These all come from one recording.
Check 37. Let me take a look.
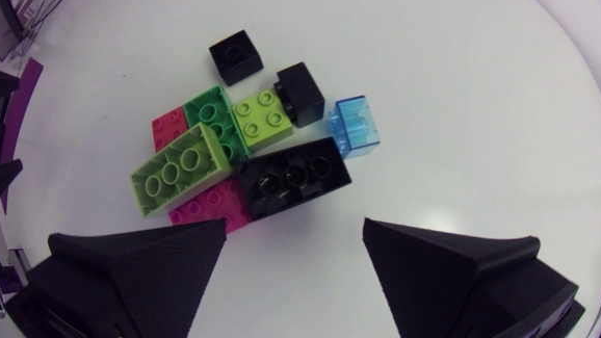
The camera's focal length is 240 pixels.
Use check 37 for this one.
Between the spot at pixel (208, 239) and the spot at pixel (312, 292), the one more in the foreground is the spot at pixel (208, 239).
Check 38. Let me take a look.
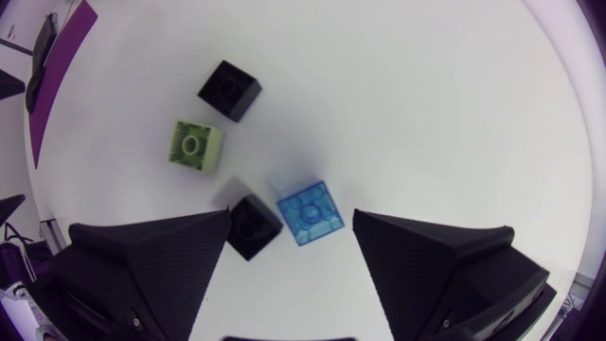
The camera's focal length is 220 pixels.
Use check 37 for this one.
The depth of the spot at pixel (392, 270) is 87 mm.
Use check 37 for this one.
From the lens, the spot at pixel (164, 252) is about 62 mm away.
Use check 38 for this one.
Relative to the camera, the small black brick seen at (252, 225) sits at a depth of 129 mm.
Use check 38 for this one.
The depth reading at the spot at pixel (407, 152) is 144 mm.
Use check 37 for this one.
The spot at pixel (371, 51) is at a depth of 193 mm.
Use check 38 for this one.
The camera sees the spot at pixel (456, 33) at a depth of 142 mm.
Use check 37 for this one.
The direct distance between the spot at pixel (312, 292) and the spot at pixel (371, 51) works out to 220 mm.
